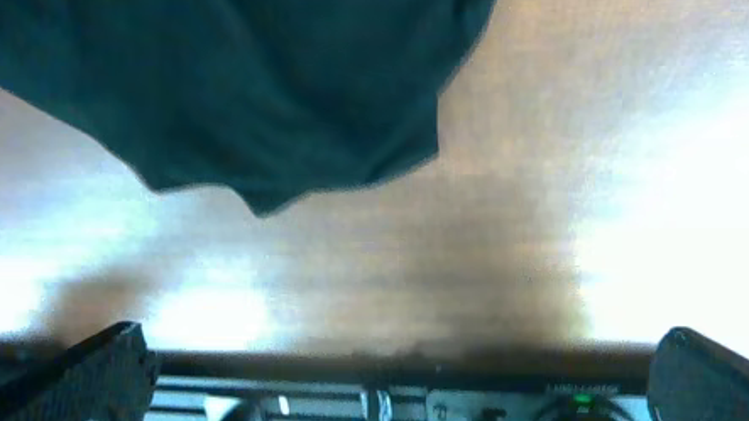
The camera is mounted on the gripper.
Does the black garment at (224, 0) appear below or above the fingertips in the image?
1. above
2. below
1

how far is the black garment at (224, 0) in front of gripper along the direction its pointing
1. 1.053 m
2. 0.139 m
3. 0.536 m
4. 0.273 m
4

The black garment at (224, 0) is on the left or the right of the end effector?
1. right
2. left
2

